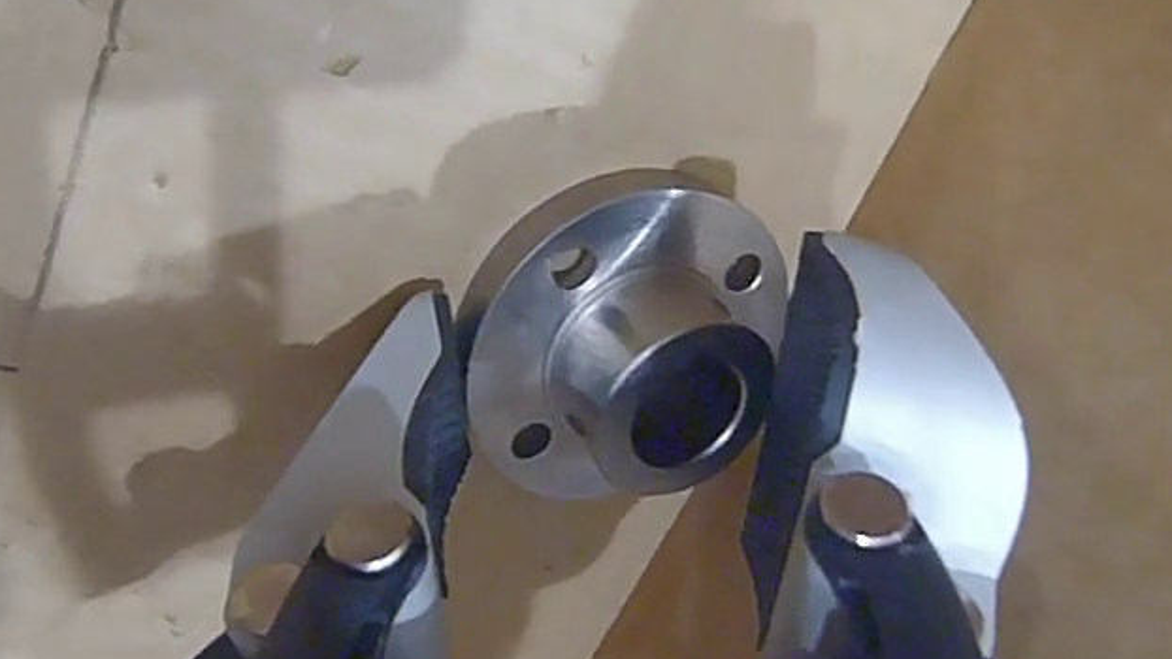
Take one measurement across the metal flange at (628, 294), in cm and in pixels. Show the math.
Physical span ≈ 4.4 cm
Edge pixels: (628, 174), (628, 496)
Span in the image = 496 - 174 = 322 px
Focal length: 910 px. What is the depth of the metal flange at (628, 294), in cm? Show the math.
Depth = focal length × physical span / span in the image = 910 × 4.4 / 322 = 12.4 cm
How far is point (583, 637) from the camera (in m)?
0.184
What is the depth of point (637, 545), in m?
0.178
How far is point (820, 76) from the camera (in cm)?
13.7
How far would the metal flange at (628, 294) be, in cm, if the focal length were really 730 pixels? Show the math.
Depth = focal length × physical span / span in the image = 730 × 4.4 / 322 = 10.0 cm
